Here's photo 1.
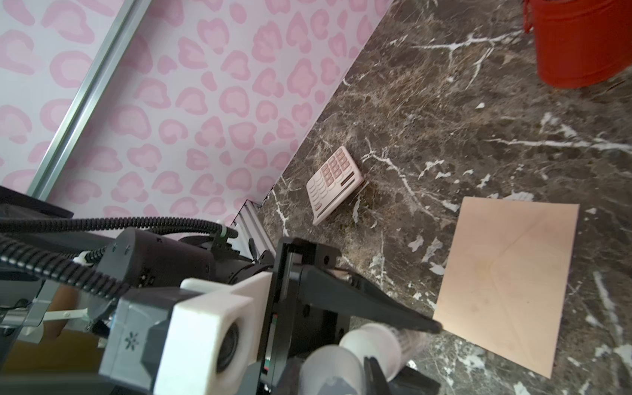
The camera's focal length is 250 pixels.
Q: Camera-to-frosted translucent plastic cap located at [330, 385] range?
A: Approximately 81mm.
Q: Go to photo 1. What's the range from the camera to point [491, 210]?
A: Approximately 299mm.
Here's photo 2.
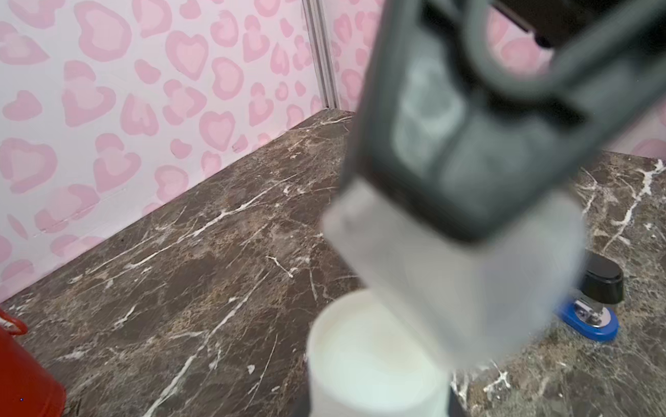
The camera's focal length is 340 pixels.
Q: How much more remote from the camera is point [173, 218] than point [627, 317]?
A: Approximately 278mm.
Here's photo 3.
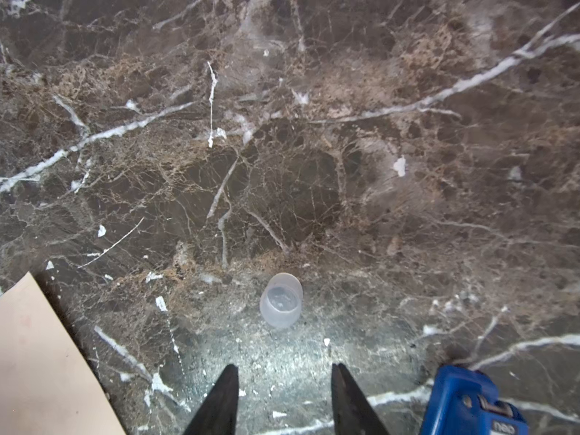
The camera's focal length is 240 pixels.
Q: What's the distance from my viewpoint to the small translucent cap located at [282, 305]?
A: Approximately 146mm.
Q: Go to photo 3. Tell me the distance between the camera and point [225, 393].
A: Approximately 73mm.
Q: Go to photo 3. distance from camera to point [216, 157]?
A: Approximately 170mm.
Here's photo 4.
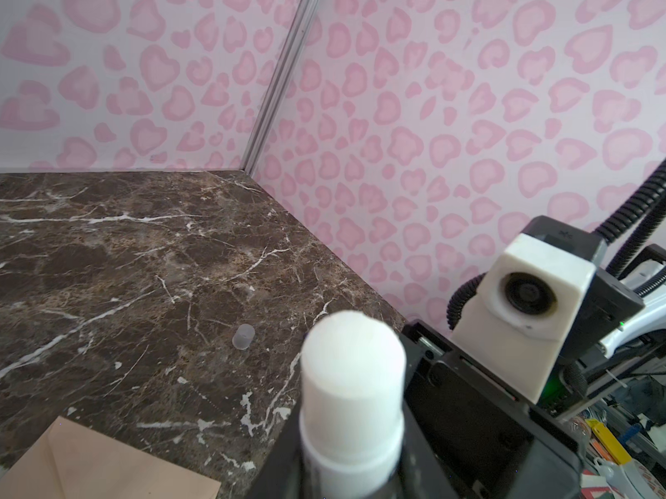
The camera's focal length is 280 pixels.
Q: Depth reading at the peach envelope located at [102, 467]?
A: Approximately 263mm.
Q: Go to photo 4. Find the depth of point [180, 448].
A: Approximately 300mm.
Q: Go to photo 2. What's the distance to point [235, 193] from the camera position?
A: Approximately 581mm.
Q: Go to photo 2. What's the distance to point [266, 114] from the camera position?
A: Approximately 744mm.
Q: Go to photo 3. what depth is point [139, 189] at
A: Approximately 176mm.
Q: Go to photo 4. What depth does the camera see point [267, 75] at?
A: Approximately 744mm.
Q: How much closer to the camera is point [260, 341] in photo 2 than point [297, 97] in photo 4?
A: 424mm.
